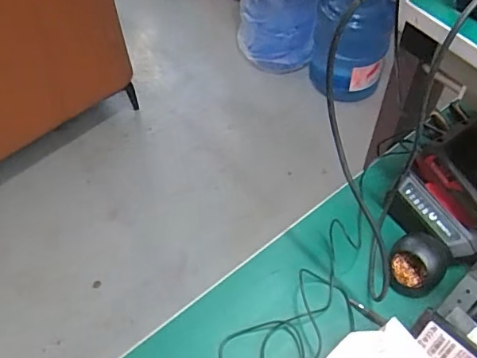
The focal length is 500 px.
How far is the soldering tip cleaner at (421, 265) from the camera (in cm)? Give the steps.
Endpoints: (420, 231), (420, 297)
True span ≈ 8.2 cm
Span in the image = 297 - 231 = 66 px
Distance = focal length · true span / span in the image = 500 · 8.2 / 66 = 62.1 cm
